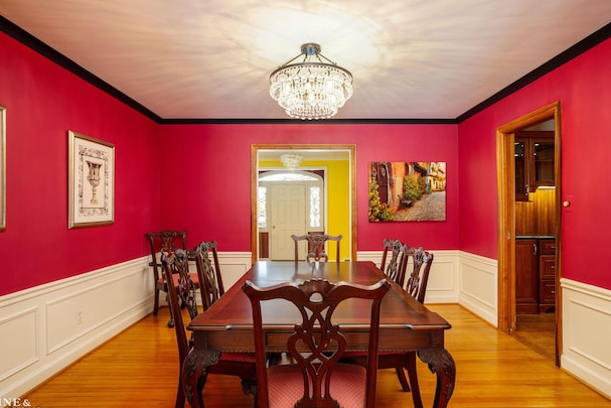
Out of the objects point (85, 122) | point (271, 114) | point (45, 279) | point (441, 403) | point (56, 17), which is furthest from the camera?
point (271, 114)

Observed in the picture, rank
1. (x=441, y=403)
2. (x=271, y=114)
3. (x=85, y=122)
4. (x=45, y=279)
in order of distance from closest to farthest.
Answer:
1. (x=441, y=403)
2. (x=45, y=279)
3. (x=85, y=122)
4. (x=271, y=114)

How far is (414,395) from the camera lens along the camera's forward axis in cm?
216

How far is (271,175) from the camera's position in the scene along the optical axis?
28.4ft

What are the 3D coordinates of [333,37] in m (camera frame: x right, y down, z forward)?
(0.20, -1.18, 2.57)

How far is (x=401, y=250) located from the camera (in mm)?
2829

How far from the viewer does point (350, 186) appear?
4818 mm

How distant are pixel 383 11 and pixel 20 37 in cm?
244

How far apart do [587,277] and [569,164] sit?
89 cm

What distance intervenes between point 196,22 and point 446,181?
373 centimetres

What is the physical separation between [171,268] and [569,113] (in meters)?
3.19

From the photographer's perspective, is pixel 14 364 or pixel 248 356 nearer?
pixel 248 356

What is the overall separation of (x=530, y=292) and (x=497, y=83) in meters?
2.52

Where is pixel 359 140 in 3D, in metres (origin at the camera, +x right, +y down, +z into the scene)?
(0.72, -0.85, 4.82)

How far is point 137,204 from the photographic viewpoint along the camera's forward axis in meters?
4.20

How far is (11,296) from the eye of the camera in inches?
91.9

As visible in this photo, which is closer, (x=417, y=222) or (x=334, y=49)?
(x=334, y=49)

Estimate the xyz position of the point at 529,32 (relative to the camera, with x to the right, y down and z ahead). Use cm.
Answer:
(155, -118, 253)

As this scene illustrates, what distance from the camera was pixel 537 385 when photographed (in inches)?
103

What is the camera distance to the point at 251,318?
5.79 ft

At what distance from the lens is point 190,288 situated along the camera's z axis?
2.24 meters

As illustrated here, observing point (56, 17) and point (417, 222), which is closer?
point (56, 17)

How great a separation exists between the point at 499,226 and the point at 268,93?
2.84 m
